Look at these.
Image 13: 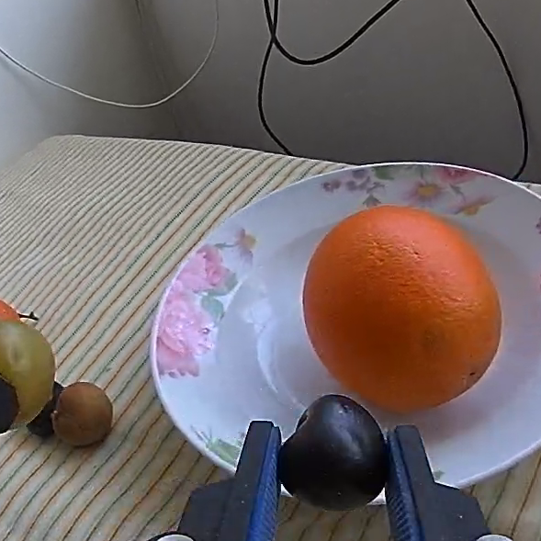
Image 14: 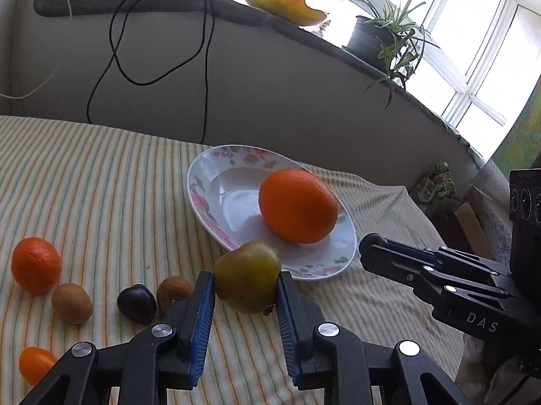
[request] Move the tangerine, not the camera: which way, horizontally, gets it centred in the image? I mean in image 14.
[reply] right
